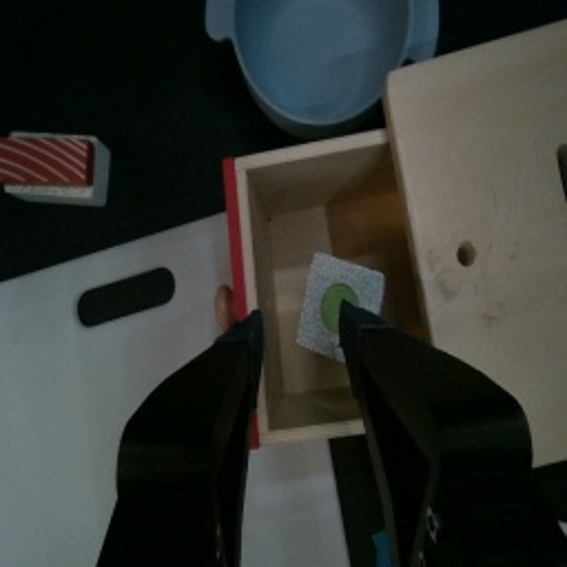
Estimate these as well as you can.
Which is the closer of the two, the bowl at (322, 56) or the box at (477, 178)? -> box
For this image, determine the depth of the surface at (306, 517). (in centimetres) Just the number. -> 25.5
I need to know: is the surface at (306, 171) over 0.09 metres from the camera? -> yes
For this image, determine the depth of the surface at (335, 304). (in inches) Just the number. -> 7.0
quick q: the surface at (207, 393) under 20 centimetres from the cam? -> yes
